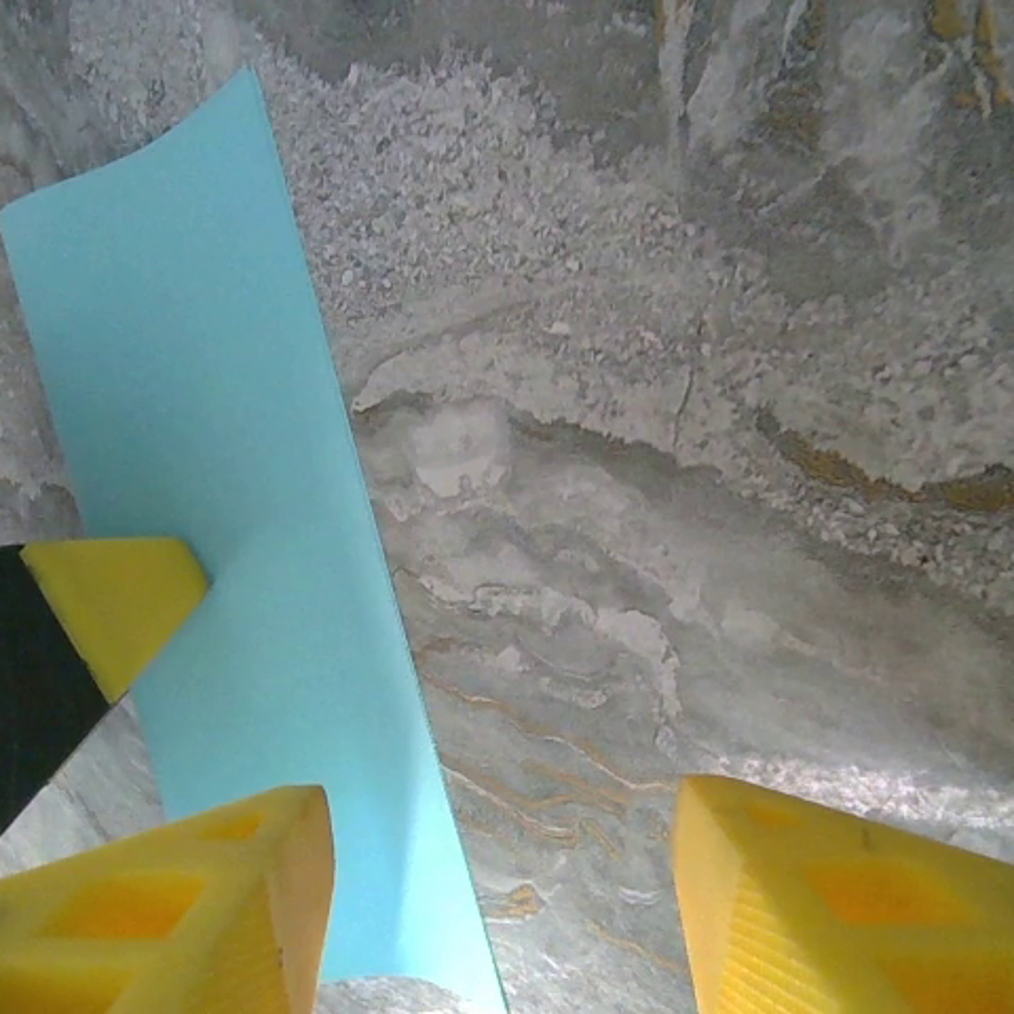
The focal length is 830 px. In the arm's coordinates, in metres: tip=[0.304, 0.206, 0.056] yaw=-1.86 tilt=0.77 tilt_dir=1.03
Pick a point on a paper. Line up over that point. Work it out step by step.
Paper: at (170, 307)
Where the gripper would land: (690, 690)
Error right in the image ≈ -0.137 m
Error up in the image ≈ 0.054 m
Image right, in the arm's axes = (cos(yaw), sin(yaw)) = (cos(-1.86), sin(-1.86)) = (-0.285, -0.958)
Image up, in the arm's axes = (-sin(yaw), cos(yaw)) = (0.958, -0.285)
Move = error right * image right + error up * image up = -0.137 * (-0.285, -0.958) + 0.054 * (0.958, -0.285) = (0.091, 0.116) m
New position = tip + move = (0.304, 0.206) + (0.091, 0.116) = (0.395, 0.322) m
Length of the move = sqrt(0.091^2 + 0.116^2) = 0.147 m
Already lined up (within 0.02 m)? 0.147 >= 0.02, so no
